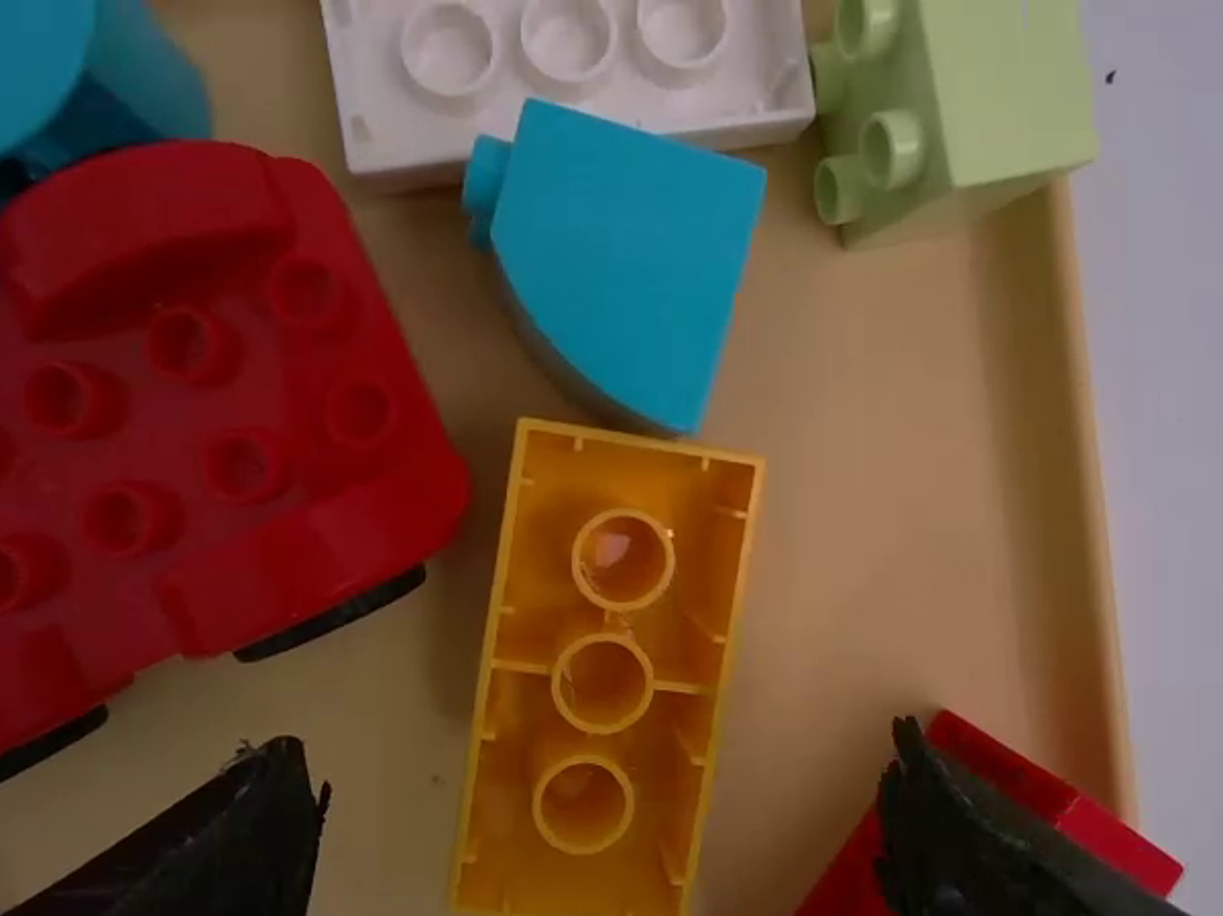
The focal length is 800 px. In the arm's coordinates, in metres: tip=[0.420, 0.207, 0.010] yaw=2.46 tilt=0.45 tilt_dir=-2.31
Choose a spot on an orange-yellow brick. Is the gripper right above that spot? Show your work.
Orange-yellow brick: pixel (603, 682)
Where the gripper would land: (590, 758)
Error right in the picture: about 0.002 m
Error up in the picture: about 0.009 m
Picture right, in the arm's axes = (cos(yaw), sin(yaw)) = (cos(2.46), sin(2.46)) = (-0.777, 0.630)
Picture up, in the arm's axes = (-sin(yaw), cos(yaw)) = (-0.630, -0.777)
Move = error right * picture right + error up * picture up = 0.002 * (-0.777, 0.630) + 0.009 * (-0.630, -0.777) = (-0.007, -0.006) m
New position = tip + move = (0.420, 0.207) + (-0.007, -0.006) = (0.413, 0.201) m
Distance to move = sqrt((-0.007)^2 + (-0.006)^2) = 0.009 m
Lined up (within 0.02 m)? 0.009 < 0.02, so yes
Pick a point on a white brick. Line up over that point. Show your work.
White brick: pixel (572, 62)
Where the gripper would land: (590, 758)
Error right in the picture: about -0.002 m
Error up in the picture: about 0.096 m
Picture right, in the arm's axes = (cos(yaw), sin(yaw)) = (cos(2.46), sin(2.46)) = (-0.777, 0.630)
Picture up, in the arm's axes = (-sin(yaw), cos(yaw)) = (-0.630, -0.777)
Move = error right * picture right + error up * picture up = -0.002 * (-0.777, 0.630) + 0.096 * (-0.630, -0.777) = (-0.059, -0.076) m
New position = tip + move = (0.420, 0.207) + (-0.059, -0.076) = (0.361, 0.131) m
Distance to move = sqrt((-0.059)^2 + (-0.076)^2) = 0.096 m
Lined up before the move (within 0.02 m)? 0.096 >= 0.02, so no
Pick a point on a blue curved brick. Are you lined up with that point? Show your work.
Blue curved brick: pixel (633, 253)
Where the gripper would land: (590, 758)
Error right in the picture: about 0.005 m
Error up in the picture: about 0.063 m
Picture right, in the arm's axes = (cos(yaw), sin(yaw)) = (cos(2.46), sin(2.46)) = (-0.777, 0.630)
Picture up, in the arm's axes = (-sin(yaw), cos(yaw)) = (-0.630, -0.777)
Move = error right * picture right + error up * picture up = 0.005 * (-0.777, 0.630) + 0.063 * (-0.630, -0.777) = (-0.044, -0.046) m
New position = tip + move = (0.420, 0.207) + (-0.044, -0.046) = (0.376, 0.161) m
Distance to move = sqrt((-0.044)^2 + (-0.046)^2) = 0.064 m
Lined up (within 0.02 m)? 0.064 >= 0.02, so no
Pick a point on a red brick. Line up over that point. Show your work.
Red brick: pixel (837, 896)
Where the gripper would land: (590, 758)
Error right in the picture: about 0.040 m
Error up in the picture: about -0.030 m
Picture right, in the arm's axes = (cos(yaw), sin(yaw)) = (cos(2.46), sin(2.46)) = (-0.777, 0.630)
Picture up, in the arm's axes = (-sin(yaw), cos(yaw)) = (-0.630, -0.777)
Move = error right * picture right + error up * picture up = 0.040 * (-0.777, 0.630) + (-0.030) * (-0.630, -0.777) = (-0.012, 0.049) m
New position = tip + move = (0.420, 0.207) + (-0.012, 0.049) = (0.408, 0.256) m
Distance to move = sqrt((-0.012)^2 + 0.049^2) = 0.050 m
Lined up before the move (within 0.02 m)? 0.050 >= 0.02, so no
